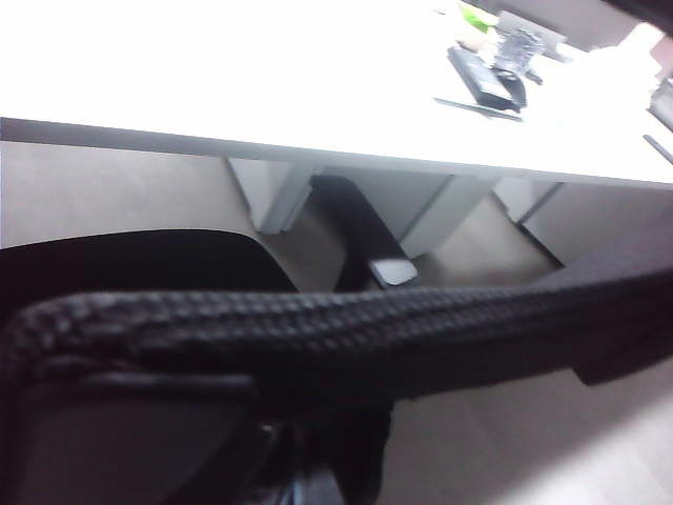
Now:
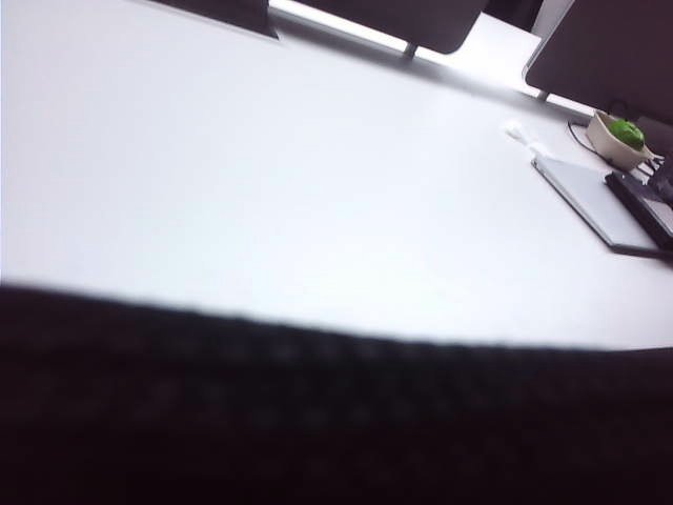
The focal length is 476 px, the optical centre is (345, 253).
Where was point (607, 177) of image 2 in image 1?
[448, 50]
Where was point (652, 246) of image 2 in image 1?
[473, 102]
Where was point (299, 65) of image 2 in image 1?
out of view
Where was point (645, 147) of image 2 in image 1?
[491, 30]
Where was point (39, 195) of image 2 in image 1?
out of view
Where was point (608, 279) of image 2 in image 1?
[420, 117]
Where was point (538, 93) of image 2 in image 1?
out of view
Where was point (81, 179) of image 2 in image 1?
out of view
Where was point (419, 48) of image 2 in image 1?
out of view
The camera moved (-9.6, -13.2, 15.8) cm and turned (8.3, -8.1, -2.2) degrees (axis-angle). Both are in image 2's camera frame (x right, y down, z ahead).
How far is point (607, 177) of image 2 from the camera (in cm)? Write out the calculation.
Same point in image 1: (448, 50)
Lens distortion: small
Without the rotation = (448, 50) rotated by (-8.3, 8.1, 2.2) degrees = (521, 126)
Parallax in x = 521 − 607 = -86 px
Pixels from centre = 521 − 345 = 176 px
Depth = (focal length × move right − pixels from centre × move ahead) / parallax = (476 × (-9.6) − 176 × 15.8) / (-86) = (-4569.6 − 2780.8) / (-86) = -7350.4 / (-86) = 85.5 cm
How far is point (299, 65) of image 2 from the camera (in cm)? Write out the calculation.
Same point in image 1: out of view, so can't triangulate
Estimated depth ≈ 69.9 cm
